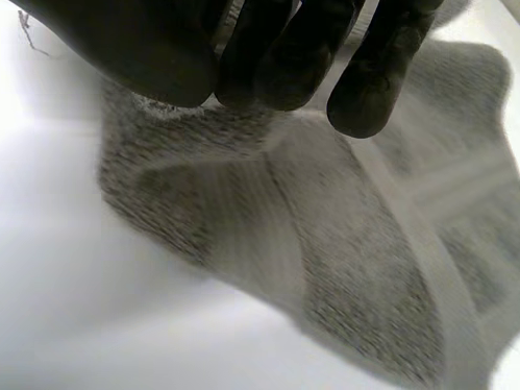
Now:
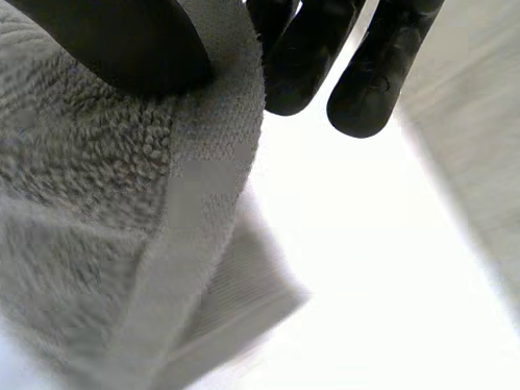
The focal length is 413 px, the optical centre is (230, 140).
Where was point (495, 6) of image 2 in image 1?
out of view
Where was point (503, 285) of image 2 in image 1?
out of view
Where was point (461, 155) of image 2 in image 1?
out of view
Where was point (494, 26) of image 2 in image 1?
out of view
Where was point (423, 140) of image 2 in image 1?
out of view
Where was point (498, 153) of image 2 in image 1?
out of view
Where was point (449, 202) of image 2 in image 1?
out of view
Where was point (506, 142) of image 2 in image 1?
out of view
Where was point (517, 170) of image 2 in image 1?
out of view
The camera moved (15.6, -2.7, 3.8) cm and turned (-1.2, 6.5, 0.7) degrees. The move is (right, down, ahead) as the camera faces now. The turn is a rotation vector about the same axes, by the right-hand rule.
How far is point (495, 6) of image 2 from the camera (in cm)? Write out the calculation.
Same point in image 1: out of view, so can't triangulate
Estimated depth ~ 53.8 cm
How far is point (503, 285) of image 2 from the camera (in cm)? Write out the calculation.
Same point in image 1: out of view, so can't triangulate
Estimated depth ~ 47.3 cm
